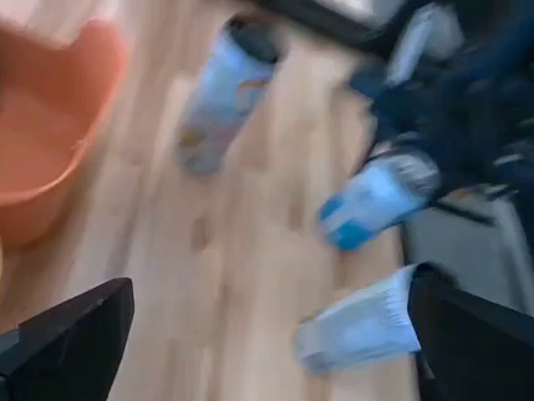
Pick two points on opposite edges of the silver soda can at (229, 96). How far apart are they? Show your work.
Real size: about 5.1 cm
Opposite edges: (199, 82), (253, 108)
Apparent size = sqrt((253 - 199)^2 + (108 - 82)^2) = 60 px
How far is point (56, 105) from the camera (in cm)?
38.4
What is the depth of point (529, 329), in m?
0.075
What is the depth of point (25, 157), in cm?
36.4
